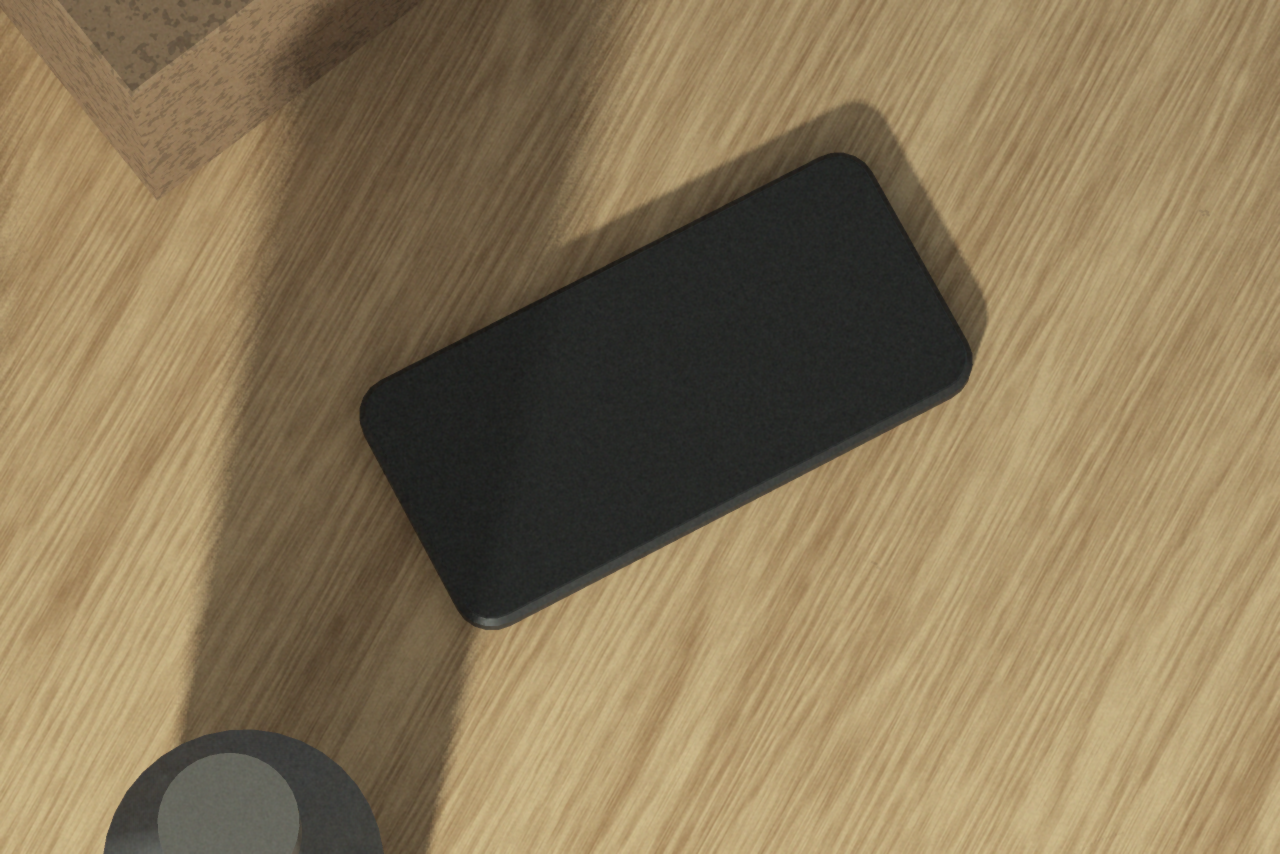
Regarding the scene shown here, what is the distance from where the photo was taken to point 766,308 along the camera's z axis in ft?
4.752

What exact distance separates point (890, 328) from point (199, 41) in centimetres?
19.2

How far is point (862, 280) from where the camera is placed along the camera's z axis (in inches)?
57.11

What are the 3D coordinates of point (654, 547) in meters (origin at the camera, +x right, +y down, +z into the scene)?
(0.004, 0.030, 1.435)

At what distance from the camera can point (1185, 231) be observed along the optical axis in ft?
4.800

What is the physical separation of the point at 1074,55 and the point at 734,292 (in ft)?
0.355

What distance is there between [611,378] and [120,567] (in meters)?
0.130

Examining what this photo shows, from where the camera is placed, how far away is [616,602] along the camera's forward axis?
143.8 cm

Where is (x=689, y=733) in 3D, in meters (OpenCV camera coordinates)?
(0.012, 0.075, 1.431)

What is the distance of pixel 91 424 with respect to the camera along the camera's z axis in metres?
1.448

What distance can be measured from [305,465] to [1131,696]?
0.212 meters

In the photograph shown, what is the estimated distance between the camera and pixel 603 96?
147.0cm

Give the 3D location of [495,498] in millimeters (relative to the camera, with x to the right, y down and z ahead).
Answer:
(-36, 18, 1436)

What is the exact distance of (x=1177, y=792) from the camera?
1429 millimetres

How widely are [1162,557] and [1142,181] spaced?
3.81 inches

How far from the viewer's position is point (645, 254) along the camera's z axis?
145.2 centimetres

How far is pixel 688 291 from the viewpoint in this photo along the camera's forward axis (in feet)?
4.755

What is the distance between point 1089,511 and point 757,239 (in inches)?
4.20
